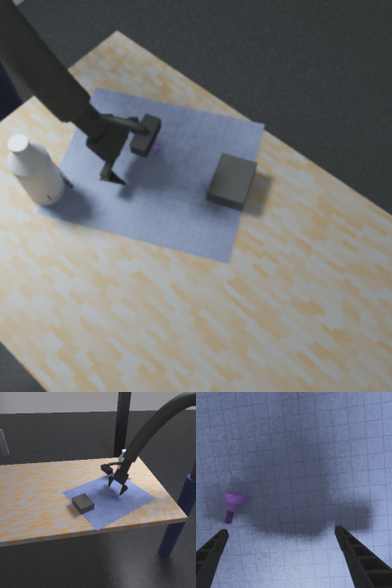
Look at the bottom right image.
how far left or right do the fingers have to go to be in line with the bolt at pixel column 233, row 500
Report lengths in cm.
3.6 centimetres to the left
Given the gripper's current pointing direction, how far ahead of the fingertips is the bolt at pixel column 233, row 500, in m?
0.008 metres
